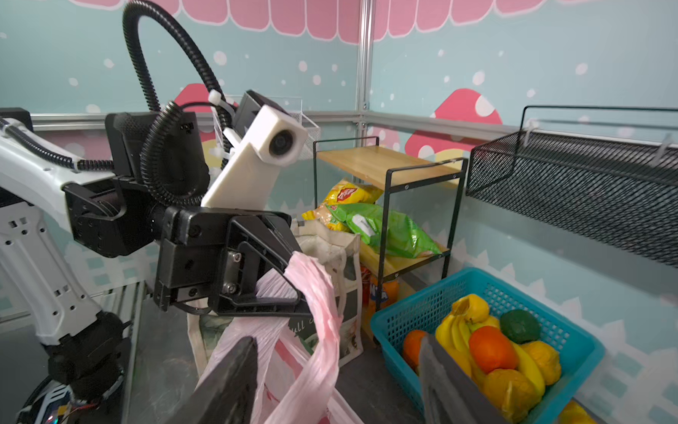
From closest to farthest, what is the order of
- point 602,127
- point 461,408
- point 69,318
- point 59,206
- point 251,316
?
point 461,408
point 251,316
point 59,206
point 69,318
point 602,127

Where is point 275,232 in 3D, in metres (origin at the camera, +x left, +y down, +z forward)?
(0.045, 0.013, 0.180)

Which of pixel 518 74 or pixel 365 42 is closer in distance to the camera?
pixel 518 74

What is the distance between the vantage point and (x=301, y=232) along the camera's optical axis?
54.6cm

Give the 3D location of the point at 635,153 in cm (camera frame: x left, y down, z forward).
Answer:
(-42.6, -7.9, 36.8)

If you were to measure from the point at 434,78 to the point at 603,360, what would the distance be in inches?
25.99

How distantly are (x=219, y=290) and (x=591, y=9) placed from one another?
25.68 inches

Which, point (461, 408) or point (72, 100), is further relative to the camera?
point (72, 100)

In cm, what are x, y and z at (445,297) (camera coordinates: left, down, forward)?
(-24.8, 18.7, 60.2)

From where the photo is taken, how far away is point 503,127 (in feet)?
1.736

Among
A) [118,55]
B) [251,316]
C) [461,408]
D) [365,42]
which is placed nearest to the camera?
[461,408]

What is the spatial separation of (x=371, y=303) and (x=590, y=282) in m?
0.410

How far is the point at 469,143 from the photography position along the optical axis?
2.038 ft

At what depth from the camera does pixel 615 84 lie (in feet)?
1.323

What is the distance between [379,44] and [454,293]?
2.377ft

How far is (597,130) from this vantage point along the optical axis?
0.430 meters

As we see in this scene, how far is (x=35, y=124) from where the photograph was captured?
20.35 inches

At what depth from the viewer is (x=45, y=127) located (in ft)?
1.715

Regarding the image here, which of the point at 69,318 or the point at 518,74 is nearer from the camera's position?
the point at 69,318

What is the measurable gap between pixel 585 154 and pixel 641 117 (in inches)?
3.14

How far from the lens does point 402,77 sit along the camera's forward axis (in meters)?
0.756

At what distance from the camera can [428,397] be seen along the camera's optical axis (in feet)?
0.285

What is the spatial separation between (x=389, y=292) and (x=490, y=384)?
0.220m
